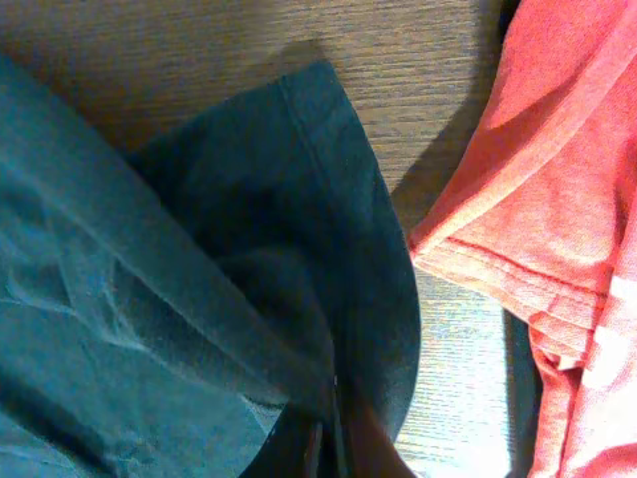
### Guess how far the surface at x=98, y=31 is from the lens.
It's 21.9 cm away.

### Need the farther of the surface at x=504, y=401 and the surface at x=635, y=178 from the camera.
The surface at x=504, y=401 is further away.

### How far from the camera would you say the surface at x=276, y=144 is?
About 20.6 cm from the camera.

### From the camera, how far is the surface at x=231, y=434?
That's 25.9 cm.

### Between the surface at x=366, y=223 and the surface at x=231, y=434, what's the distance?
Just about 15.8 cm.

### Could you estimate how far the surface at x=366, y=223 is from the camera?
19.6 cm.

